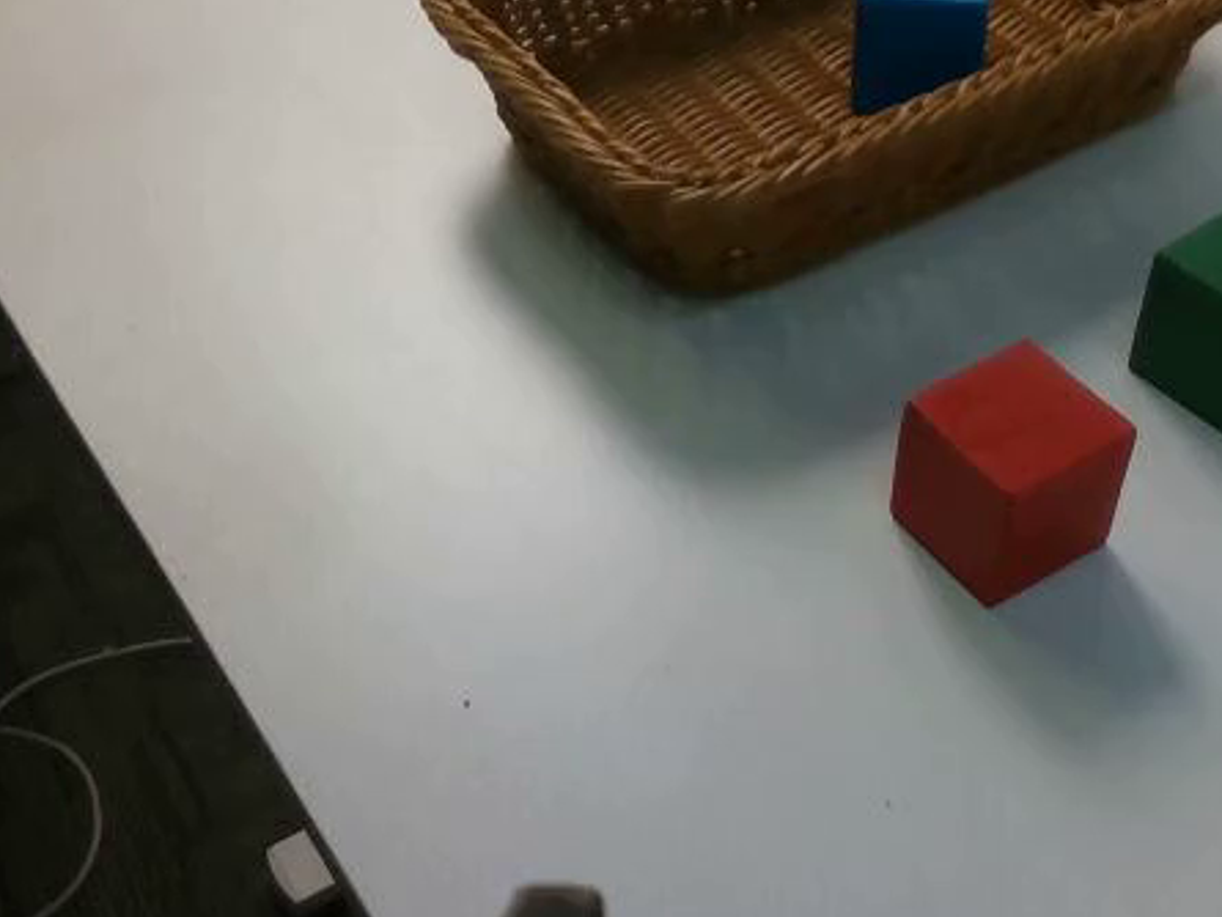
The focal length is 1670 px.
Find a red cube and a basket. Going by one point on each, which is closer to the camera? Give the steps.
Red cube: pixel (1014, 454), depth ~ 48.6 cm
Basket: pixel (654, 28), depth ~ 70.4 cm
Comparison: 48.6 < 70.4
Closer: red cube
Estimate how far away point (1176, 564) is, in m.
0.523
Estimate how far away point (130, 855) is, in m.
1.399
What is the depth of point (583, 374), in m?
0.584
